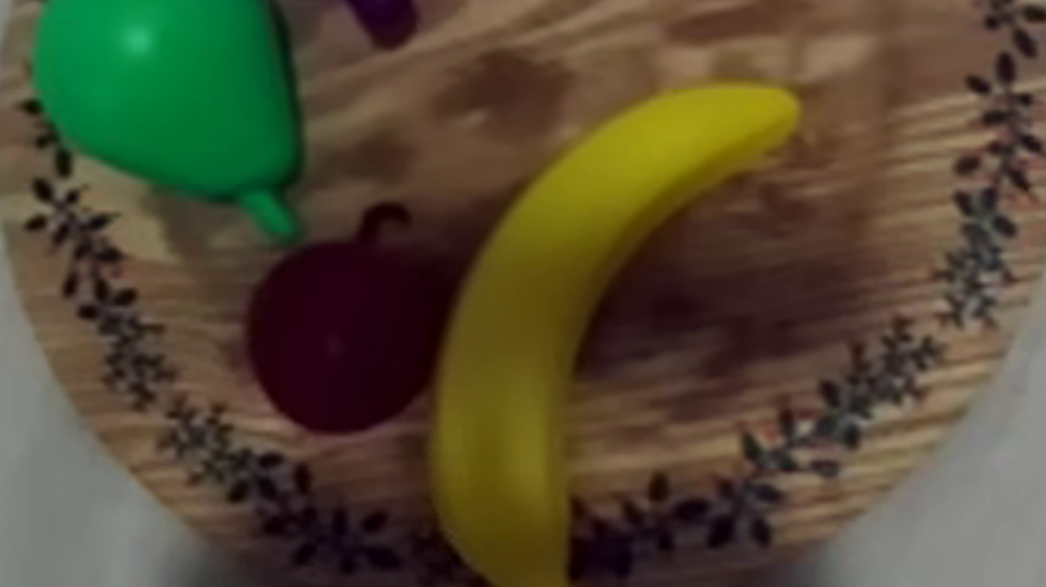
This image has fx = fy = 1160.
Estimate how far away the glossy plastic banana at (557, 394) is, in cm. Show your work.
Physical size ≈ 12.4 cm
Edge pixels: (489, 580), (669, 94)
Size in the image = √((669 − 489)² + (580 − 94)²) = 518 px
Depth = focal length × physical size / size in the image = 1160 × 12.4 / 518 = 27.8 cm
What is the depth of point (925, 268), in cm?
28.4
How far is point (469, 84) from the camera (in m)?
0.302
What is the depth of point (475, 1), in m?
0.302
